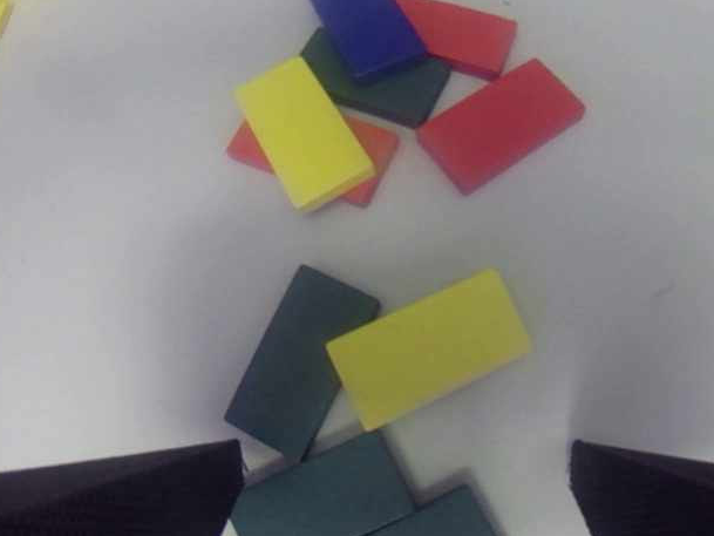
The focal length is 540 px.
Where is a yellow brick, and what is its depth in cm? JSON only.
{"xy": [447, 339], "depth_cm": 11.9}
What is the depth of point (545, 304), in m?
0.127
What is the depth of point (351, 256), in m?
0.131
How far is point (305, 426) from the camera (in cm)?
11.9
